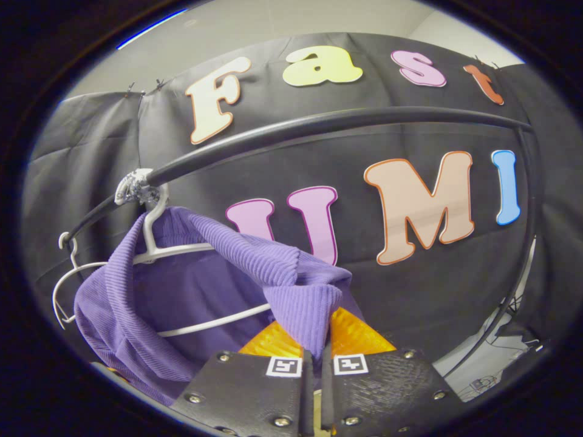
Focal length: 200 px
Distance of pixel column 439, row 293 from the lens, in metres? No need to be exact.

0.45 m

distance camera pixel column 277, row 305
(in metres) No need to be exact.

0.11 m

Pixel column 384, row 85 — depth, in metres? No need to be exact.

0.39 m

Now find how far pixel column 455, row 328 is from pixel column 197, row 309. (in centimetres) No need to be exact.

93 cm

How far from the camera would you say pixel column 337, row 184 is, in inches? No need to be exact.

18 in

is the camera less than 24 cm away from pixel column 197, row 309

yes

